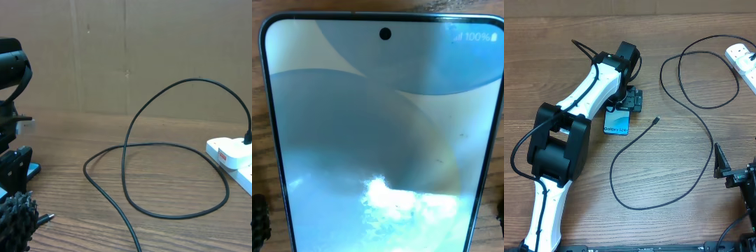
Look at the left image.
- how far sideways is the charger at (x=238, y=153) from the tool tip
I need it in cm.
- right by 14.5 cm
- How deep is the charger at (x=238, y=153) relative to the fingertips, in the gripper's pointing direction (cm)?
- 25.1 cm
